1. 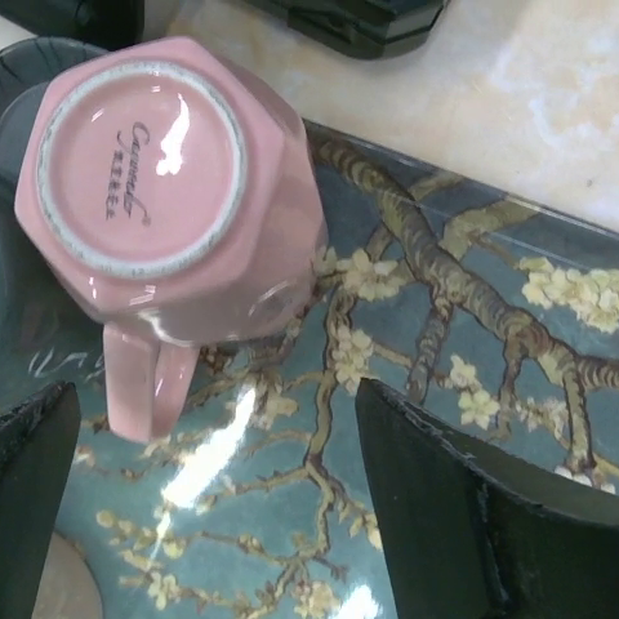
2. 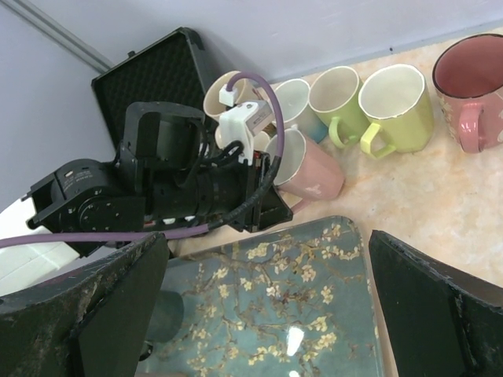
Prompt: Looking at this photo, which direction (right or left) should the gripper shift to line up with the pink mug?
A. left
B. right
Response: B. right

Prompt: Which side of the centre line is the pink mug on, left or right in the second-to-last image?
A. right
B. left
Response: B. left

